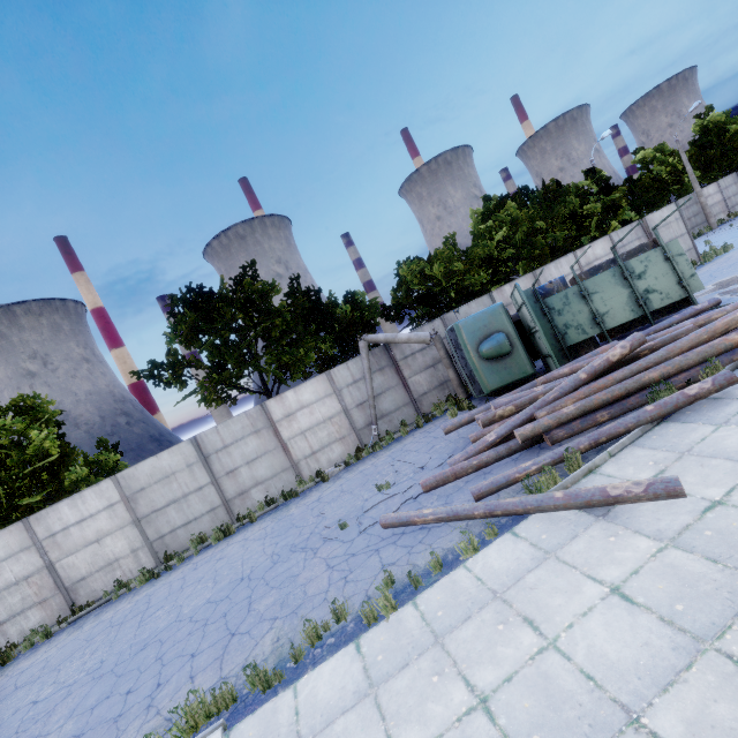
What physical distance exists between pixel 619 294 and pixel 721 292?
404 cm

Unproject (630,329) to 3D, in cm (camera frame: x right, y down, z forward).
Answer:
(964, -147, 1362)

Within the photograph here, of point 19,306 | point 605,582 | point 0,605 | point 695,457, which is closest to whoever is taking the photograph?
point 605,582

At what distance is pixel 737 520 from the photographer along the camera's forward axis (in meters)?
4.51

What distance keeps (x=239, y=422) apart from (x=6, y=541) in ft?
27.2

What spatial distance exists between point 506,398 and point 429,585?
220 inches

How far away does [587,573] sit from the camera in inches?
188

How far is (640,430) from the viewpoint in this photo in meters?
7.18

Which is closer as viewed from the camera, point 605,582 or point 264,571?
point 605,582

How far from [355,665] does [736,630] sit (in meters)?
4.29

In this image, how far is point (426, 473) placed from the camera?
10.3 meters

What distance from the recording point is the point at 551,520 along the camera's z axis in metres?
6.06

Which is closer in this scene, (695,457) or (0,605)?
(695,457)

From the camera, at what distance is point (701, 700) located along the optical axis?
308 centimetres

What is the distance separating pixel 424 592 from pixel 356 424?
1012 cm

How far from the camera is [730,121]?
39906 mm

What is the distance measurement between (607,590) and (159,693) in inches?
295

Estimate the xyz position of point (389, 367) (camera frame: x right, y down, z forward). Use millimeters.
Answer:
(893, -77, 16328)

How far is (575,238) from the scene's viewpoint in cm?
2322

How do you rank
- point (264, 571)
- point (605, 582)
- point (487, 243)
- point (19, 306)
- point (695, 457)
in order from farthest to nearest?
1. point (19, 306)
2. point (487, 243)
3. point (264, 571)
4. point (695, 457)
5. point (605, 582)

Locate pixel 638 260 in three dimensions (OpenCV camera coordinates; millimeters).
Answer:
(9720, -3934, 13320)

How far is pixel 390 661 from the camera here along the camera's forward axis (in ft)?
16.0

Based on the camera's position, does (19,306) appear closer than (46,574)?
No
